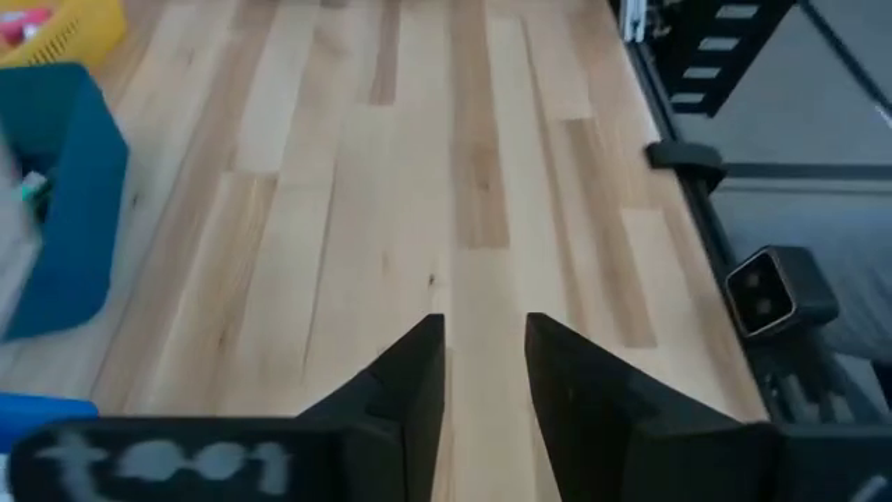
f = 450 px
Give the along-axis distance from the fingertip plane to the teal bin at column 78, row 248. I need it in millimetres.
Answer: 156
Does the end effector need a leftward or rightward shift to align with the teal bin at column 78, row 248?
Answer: left
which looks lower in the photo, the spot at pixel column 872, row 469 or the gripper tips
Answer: the spot at pixel column 872, row 469
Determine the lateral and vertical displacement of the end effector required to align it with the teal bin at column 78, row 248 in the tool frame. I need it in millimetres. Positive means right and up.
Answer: [-234, -32]
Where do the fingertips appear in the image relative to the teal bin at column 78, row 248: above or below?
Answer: below
